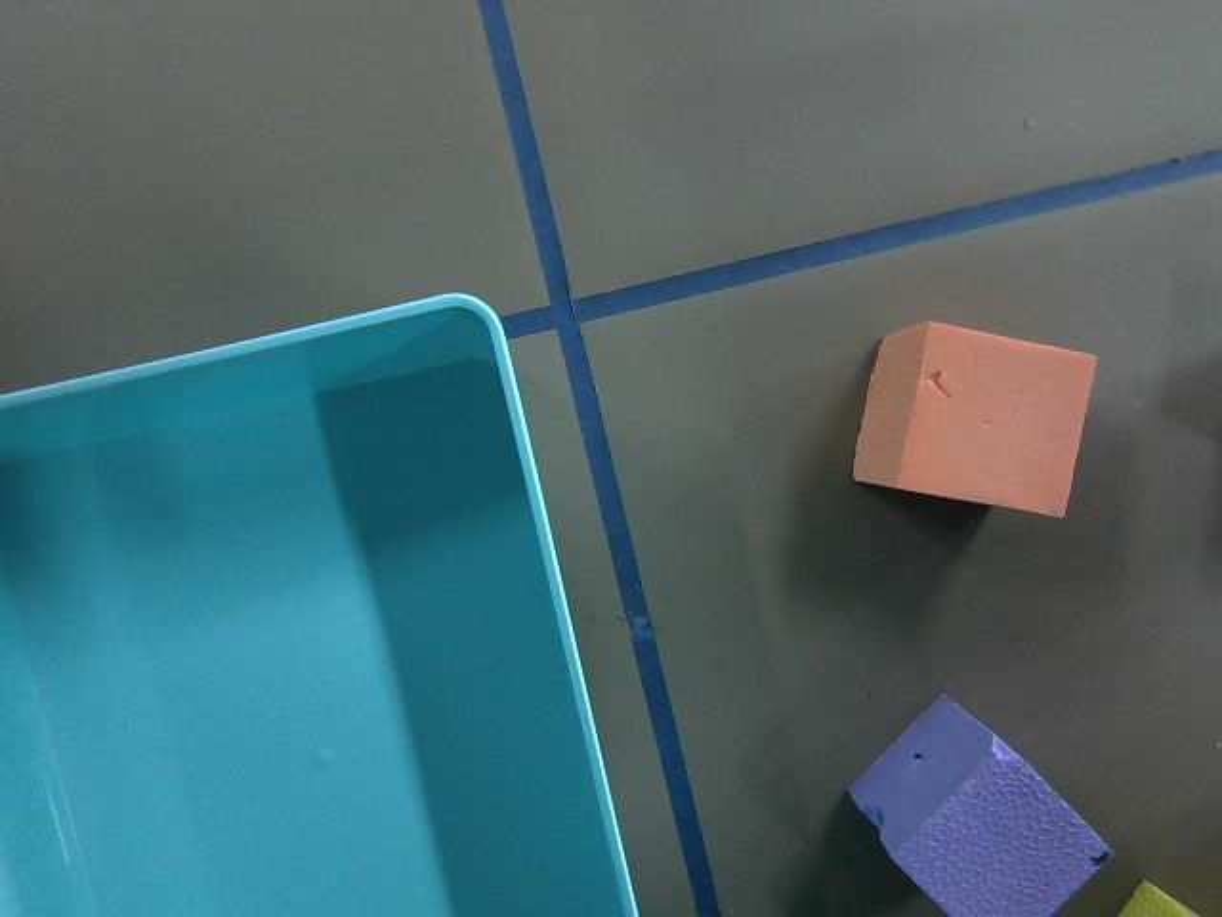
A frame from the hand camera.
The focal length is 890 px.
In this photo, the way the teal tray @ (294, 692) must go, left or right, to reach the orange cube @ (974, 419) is right.
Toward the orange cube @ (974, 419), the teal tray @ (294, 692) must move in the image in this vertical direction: up.
